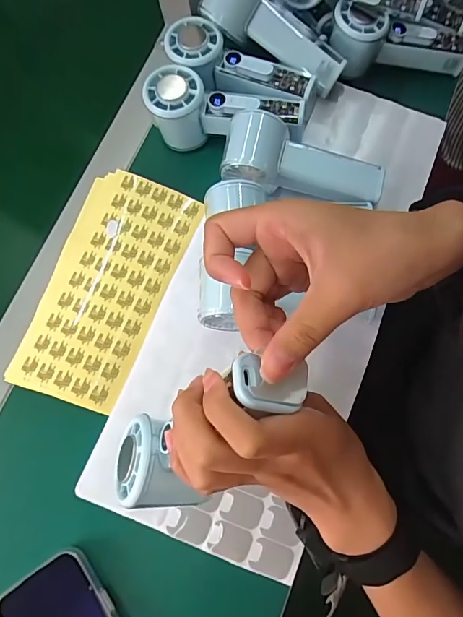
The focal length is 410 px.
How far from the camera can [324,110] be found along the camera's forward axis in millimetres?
432

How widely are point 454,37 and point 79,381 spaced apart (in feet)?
1.739

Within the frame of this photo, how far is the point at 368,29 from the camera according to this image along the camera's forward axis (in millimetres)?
401

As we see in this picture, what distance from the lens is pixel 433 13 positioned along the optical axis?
0.436 meters

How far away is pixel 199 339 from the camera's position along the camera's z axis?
0.381 metres

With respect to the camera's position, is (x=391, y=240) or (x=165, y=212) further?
(x=165, y=212)

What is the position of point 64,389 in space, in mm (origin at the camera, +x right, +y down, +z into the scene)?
(-147, 72, 383)

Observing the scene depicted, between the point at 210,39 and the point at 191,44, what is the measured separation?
0.067 feet

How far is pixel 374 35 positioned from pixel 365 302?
36.0cm

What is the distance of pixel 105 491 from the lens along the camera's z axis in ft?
1.166

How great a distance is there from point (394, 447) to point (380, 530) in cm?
28.4

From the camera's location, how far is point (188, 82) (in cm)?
39.8

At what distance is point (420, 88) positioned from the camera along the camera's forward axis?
1.553ft

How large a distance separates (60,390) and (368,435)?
369 mm

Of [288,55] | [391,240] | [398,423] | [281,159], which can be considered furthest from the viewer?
[398,423]

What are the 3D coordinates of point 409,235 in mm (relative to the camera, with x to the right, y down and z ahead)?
(86, -35, 188)

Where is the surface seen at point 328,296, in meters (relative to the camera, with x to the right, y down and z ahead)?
(0.046, -0.006, 0.188)

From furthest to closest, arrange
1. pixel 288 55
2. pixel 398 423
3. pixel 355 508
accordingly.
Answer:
pixel 398 423
pixel 288 55
pixel 355 508

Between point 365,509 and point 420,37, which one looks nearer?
point 365,509

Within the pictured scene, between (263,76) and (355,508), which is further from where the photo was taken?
(263,76)

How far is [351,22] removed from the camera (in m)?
0.403

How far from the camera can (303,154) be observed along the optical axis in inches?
14.96
